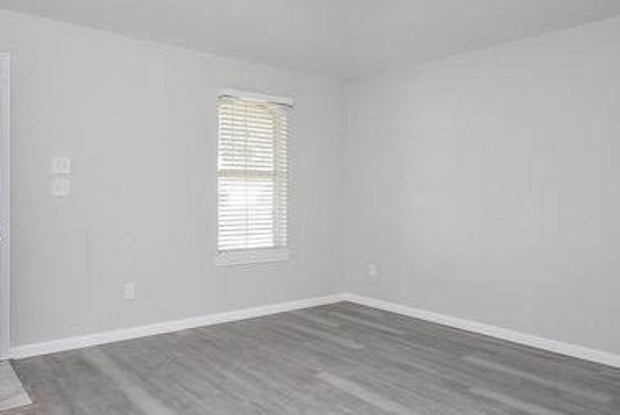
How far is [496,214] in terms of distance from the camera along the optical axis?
441 centimetres

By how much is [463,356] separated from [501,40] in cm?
276

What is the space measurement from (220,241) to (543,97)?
321cm

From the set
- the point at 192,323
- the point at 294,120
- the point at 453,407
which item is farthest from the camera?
the point at 294,120

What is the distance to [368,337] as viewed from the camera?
4289mm

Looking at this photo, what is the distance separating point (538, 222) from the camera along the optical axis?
4118 mm

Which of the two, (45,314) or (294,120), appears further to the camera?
(294,120)

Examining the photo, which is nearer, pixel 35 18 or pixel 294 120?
pixel 35 18

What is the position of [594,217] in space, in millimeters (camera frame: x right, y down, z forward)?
(2236, 82, 3794)

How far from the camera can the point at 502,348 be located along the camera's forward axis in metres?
4.02

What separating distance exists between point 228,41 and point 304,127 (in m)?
1.37

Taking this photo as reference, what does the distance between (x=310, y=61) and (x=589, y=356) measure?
3.76 meters

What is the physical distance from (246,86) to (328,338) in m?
2.64

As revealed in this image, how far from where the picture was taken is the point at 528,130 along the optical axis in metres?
4.18

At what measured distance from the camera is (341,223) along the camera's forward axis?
5856 millimetres

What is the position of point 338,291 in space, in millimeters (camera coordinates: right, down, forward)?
(348, 1035, 5811)

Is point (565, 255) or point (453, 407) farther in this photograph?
point (565, 255)

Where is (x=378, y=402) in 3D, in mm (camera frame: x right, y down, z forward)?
(415, 1199, 2888)

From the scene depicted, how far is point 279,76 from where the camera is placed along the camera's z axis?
203 inches

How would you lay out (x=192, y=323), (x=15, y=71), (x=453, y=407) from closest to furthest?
(x=453, y=407)
(x=15, y=71)
(x=192, y=323)

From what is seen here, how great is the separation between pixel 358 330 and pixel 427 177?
1732mm

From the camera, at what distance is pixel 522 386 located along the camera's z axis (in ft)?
10.5

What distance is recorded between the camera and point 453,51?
4632 mm
